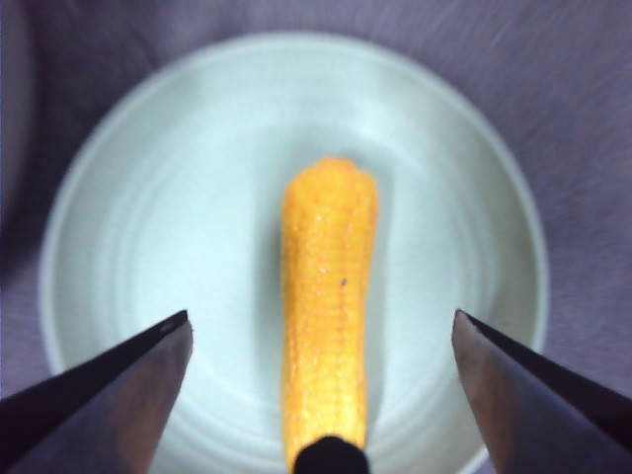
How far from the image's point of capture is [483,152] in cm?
19.2

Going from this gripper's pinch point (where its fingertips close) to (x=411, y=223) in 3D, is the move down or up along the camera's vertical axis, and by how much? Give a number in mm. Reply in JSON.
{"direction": "up", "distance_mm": 32}

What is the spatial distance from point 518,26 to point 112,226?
0.707ft

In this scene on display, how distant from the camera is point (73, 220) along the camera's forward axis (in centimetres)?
18.5

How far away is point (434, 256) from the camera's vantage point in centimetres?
20.6

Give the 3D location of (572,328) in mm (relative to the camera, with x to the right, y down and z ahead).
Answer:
(116, 43, 209)

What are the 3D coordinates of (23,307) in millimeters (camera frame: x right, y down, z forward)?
(-140, 33, 208)

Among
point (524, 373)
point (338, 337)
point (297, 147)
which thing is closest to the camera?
point (524, 373)

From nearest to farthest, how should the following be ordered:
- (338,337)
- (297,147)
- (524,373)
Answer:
(524,373)
(338,337)
(297,147)

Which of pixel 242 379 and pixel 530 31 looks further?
pixel 530 31

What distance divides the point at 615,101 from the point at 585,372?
0.132m

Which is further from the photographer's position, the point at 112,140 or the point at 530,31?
the point at 530,31

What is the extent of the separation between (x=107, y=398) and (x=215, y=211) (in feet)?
0.415

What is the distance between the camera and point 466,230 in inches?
8.02

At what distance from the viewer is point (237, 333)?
202 mm

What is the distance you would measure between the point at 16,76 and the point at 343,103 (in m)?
0.128

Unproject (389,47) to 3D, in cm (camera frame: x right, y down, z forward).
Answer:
(3.2, -9.2, 21.9)

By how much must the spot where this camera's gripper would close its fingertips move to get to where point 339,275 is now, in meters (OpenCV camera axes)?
(0.006, -0.011, 0.035)

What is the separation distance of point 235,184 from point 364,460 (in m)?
0.130

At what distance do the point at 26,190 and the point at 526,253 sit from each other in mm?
229

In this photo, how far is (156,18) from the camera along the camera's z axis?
0.714 ft

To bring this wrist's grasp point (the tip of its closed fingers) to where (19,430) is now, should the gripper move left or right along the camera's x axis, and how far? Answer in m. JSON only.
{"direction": "left", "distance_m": 0.045}

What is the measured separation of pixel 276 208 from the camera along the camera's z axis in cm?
20.7

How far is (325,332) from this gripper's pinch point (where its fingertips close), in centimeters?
3.5

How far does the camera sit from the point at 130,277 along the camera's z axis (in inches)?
7.92

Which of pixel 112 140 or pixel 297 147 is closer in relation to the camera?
pixel 112 140

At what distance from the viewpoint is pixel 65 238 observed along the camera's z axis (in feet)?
0.602
